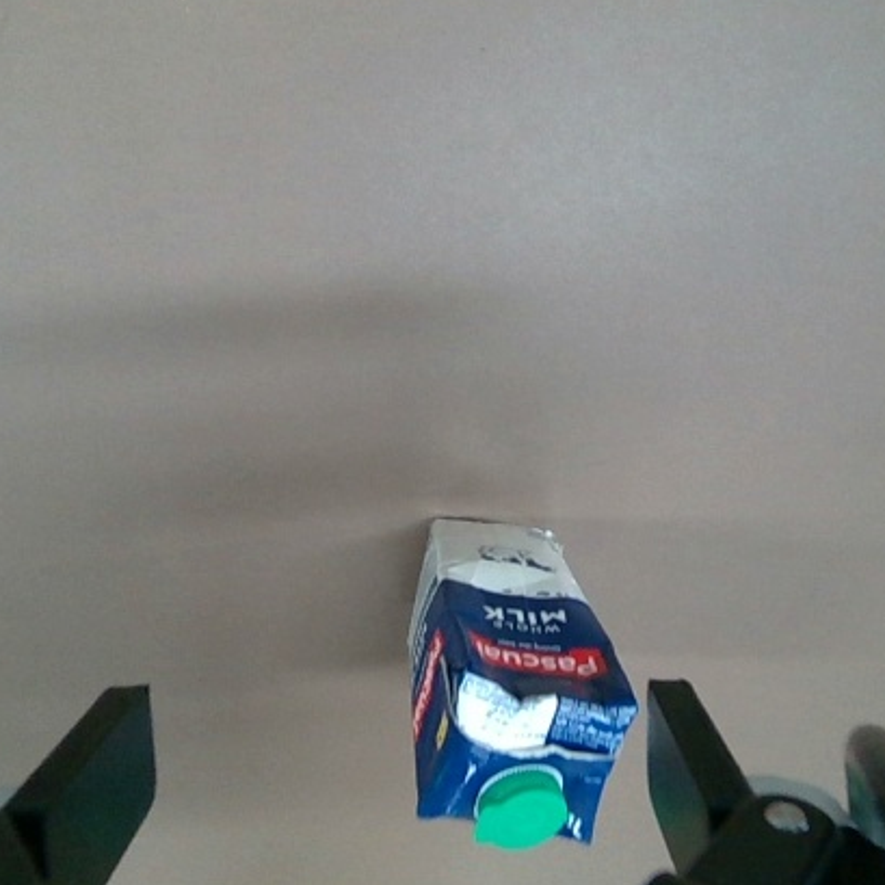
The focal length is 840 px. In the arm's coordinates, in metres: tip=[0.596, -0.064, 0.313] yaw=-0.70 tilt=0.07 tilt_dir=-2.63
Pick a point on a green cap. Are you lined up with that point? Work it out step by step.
Green cap: at (524, 803)
Where the gripper would land: (443, 397)
Offset right in the picture ~ 0.032 m
Offset up in the picture ~ -0.105 m
Picture right, in the arm's axes = (cos(yaw), sin(yaw)) = (cos(-0.70), sin(-0.70)) = (0.765, -0.644)
Picture up, in the arm's axes = (-sin(yaw), cos(yaw)) = (0.644, 0.765)
Move = offset right * picture right + offset up * picture up = 0.032 * (0.765, -0.644) + (-0.105) * (0.644, 0.765) = (-0.043, -0.101) m
Target = tip + move = (0.596, -0.064) + (-0.043, -0.101) = (0.553, -0.165) m
Distance to move = sqrt((-0.043)**2 + (-0.101)**2) = 0.110 m
Lined up (within 0.02 m)? 0.110 >= 0.02, so no
